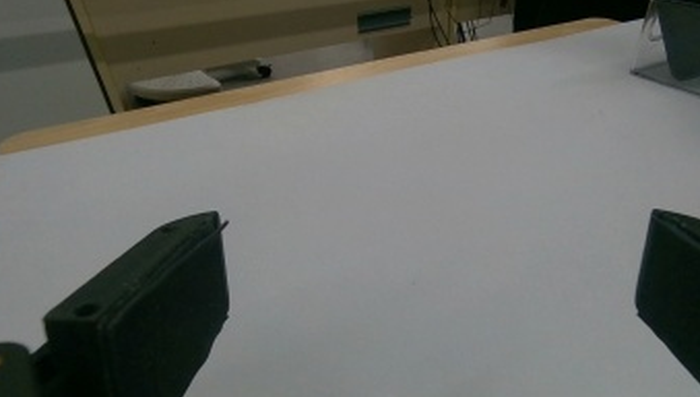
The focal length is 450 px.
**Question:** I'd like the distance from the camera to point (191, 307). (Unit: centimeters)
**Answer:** The camera is 8.1 cm from point (191, 307).

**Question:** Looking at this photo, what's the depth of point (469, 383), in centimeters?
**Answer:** 17.1 cm, roughly.

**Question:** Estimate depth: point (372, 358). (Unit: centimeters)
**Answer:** Looks like 18.3 cm.

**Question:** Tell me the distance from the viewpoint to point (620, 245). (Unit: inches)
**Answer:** Depth: 9.0 in.

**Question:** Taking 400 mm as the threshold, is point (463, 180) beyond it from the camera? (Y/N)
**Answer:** N.

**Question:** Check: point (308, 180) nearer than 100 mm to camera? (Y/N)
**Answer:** N.

